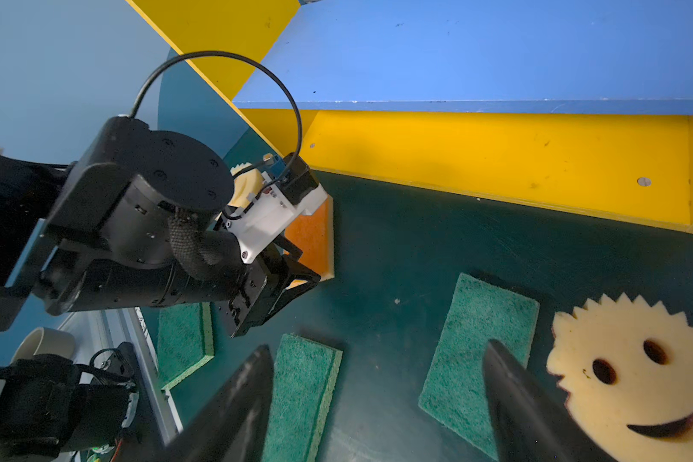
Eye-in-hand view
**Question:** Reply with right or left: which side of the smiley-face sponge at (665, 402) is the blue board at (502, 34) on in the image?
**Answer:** left

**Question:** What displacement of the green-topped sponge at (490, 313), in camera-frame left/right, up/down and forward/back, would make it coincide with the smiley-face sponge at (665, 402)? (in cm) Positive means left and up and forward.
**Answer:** -7.7, -2.3, -7.6

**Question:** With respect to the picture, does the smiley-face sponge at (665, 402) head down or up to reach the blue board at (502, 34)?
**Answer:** up

